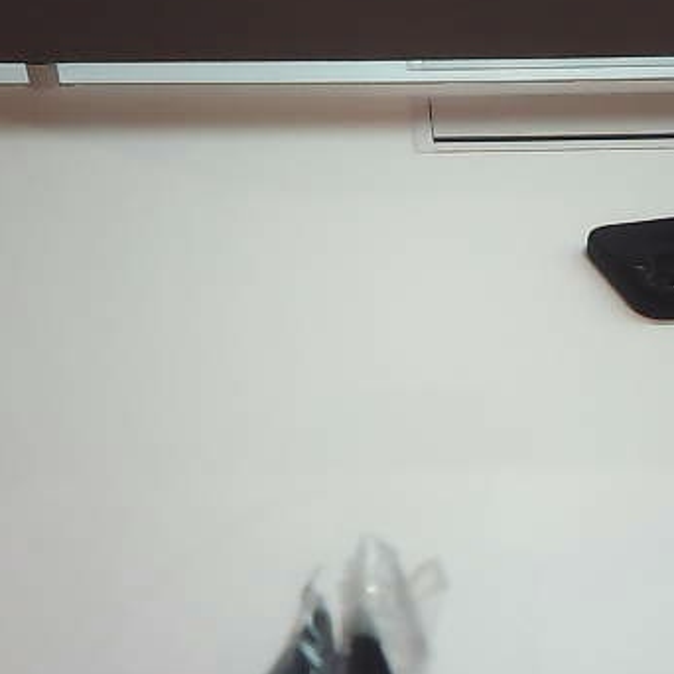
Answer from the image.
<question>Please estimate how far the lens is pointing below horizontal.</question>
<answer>approx. 33 deg</answer>
